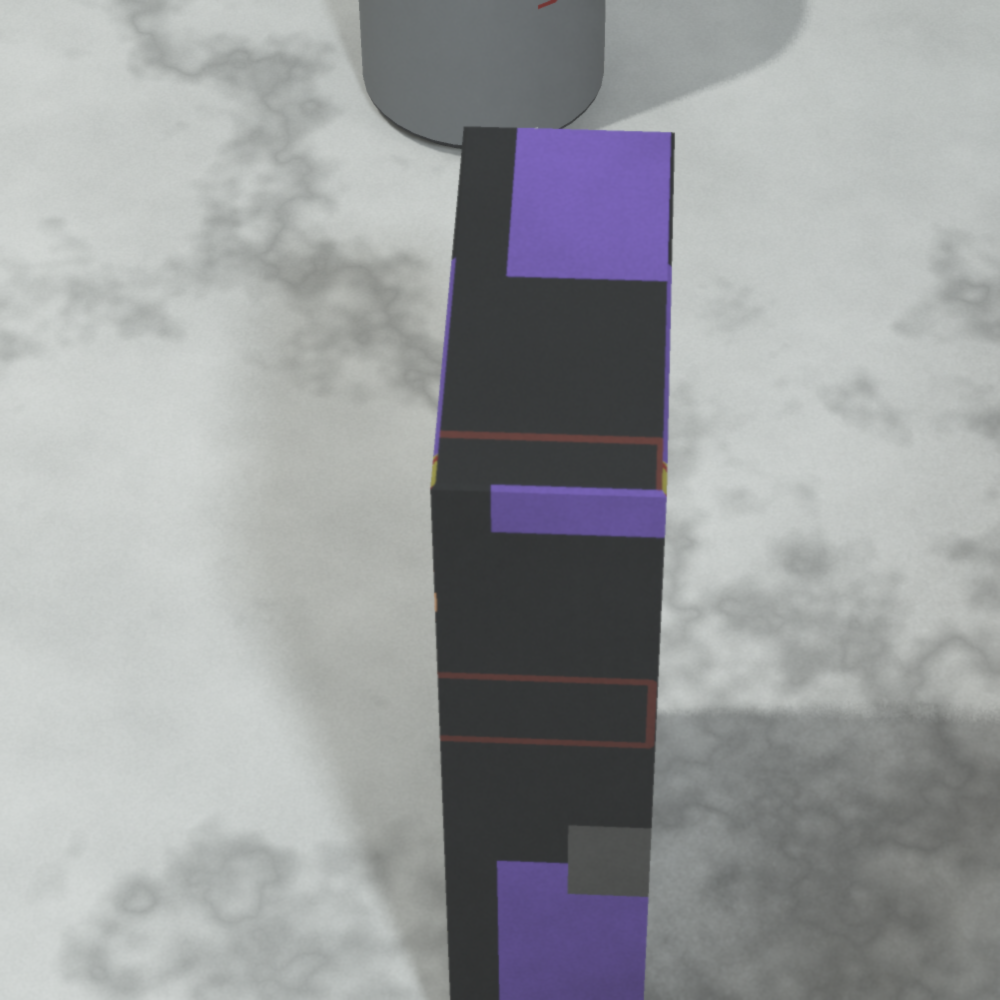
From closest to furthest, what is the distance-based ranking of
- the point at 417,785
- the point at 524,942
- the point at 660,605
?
the point at 660,605 → the point at 524,942 → the point at 417,785

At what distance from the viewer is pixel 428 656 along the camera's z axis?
70.6cm

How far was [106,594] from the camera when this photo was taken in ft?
2.36

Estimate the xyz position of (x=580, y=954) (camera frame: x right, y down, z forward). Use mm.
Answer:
(16, 89, 602)

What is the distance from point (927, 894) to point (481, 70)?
0.849 feet

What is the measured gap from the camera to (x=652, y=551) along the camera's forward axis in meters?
0.51

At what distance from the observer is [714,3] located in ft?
2.84

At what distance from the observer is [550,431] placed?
51.2 centimetres

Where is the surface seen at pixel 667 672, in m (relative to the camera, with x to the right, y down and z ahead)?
(0.038, 0.039, 0.702)

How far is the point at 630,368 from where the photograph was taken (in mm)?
521

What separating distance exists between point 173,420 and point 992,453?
20.1cm

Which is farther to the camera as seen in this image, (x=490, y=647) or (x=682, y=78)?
(x=682, y=78)

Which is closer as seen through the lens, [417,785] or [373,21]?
[417,785]

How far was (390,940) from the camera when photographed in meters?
0.65

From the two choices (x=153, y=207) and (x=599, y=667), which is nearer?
(x=599, y=667)

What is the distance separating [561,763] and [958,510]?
0.21 m

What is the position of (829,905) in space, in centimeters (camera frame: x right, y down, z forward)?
(7.1, 8.7, 65.8)

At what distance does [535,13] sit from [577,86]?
0.04m

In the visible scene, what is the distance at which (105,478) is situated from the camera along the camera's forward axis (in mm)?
744

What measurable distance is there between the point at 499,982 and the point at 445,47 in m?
0.28

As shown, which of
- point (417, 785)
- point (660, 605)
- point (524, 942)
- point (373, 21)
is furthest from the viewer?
point (373, 21)

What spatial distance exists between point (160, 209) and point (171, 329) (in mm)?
45

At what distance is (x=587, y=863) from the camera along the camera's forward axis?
22.82 inches
